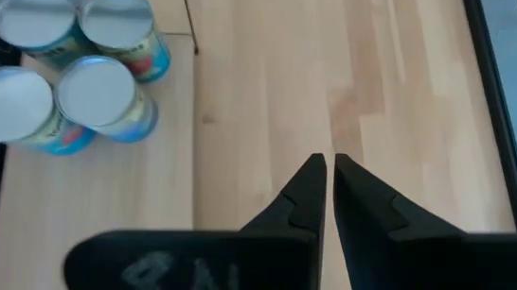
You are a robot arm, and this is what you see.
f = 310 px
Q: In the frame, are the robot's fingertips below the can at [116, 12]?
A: yes
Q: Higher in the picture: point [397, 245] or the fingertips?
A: the fingertips
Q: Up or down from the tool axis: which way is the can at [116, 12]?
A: up
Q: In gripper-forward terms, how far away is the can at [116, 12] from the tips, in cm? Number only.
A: 22.7
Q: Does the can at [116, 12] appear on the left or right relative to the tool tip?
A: left
